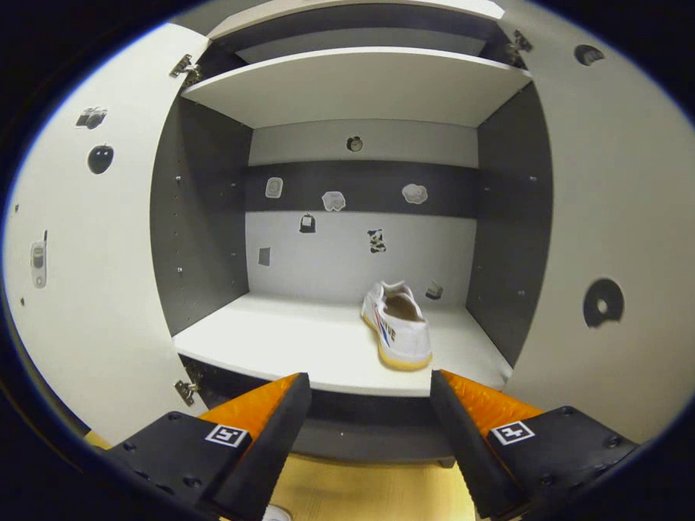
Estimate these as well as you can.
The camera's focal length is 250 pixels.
Input: I want to know how far the point at (499, 378) is from the camera. [m] Digits only.
Output: 0.217
Input: How far off is the point at (460, 257) from whoever took this picture? [m] Digits only.
Output: 0.443
Input: In terms of depth, which comes first from the camera: the point at (445, 92) or the point at (480, 404)?
Output: point at (480, 404)
Input: Let me know the depth of the point at (181, 152). [m] Digits only.
Output: 0.287
